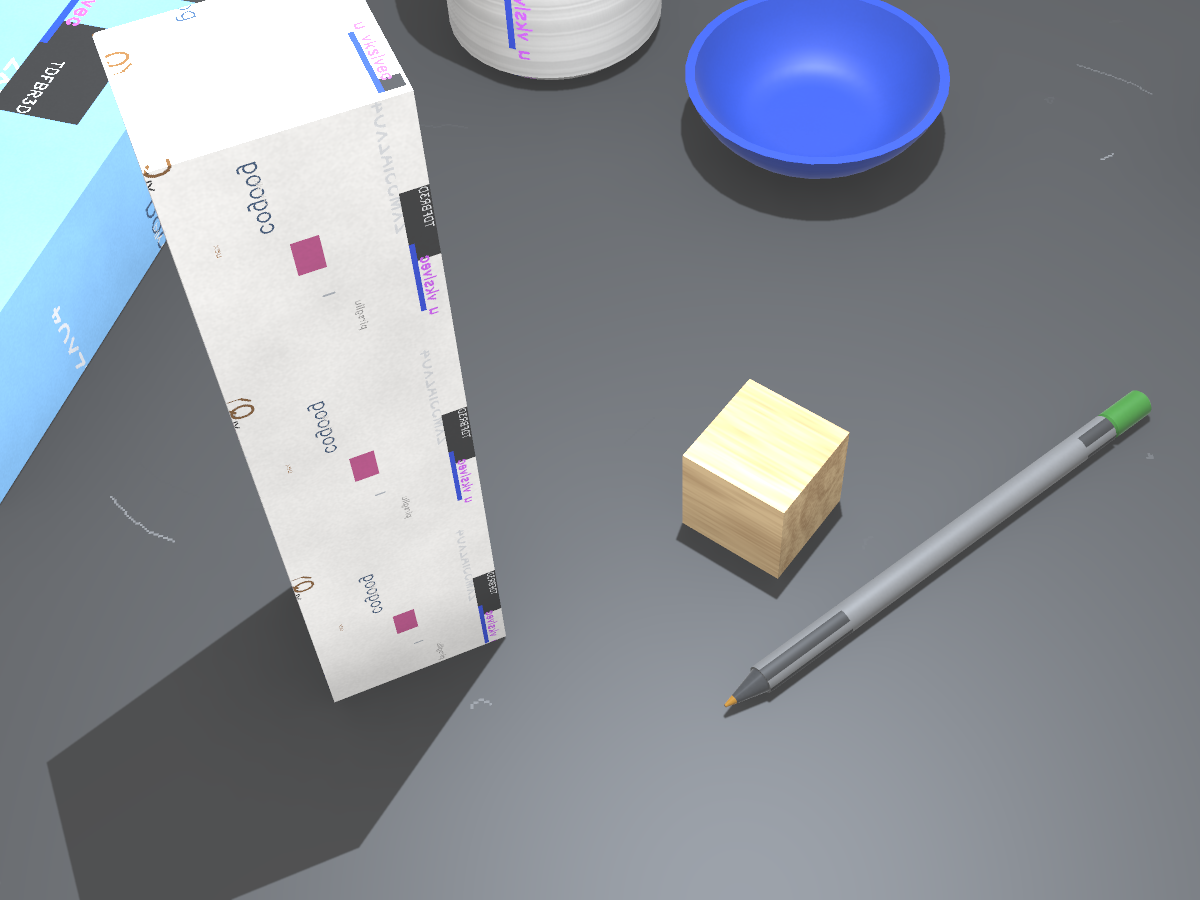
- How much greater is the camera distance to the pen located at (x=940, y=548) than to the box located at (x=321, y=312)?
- Approx. 4.6 inches
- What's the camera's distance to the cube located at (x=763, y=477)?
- Approx. 16.0 inches
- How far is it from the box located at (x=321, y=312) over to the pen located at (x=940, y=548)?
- Approx. 7.4 inches
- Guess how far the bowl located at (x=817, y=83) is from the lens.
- Approx. 20.9 inches
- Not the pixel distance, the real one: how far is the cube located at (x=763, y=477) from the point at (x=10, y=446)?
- Approx. 8.1 inches
